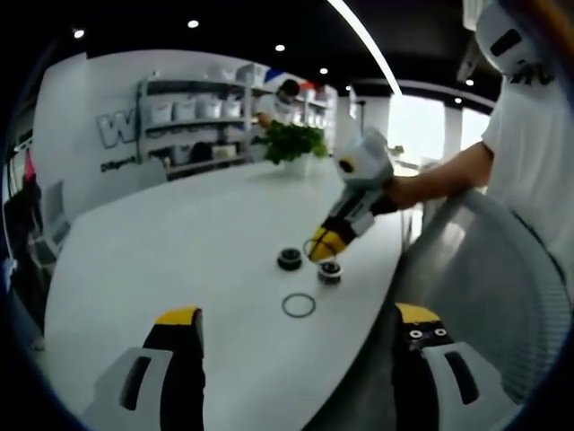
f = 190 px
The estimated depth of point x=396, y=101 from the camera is 3.7 metres.
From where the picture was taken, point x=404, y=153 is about 3.7 metres away.
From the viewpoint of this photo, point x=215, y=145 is 2.6 metres away.
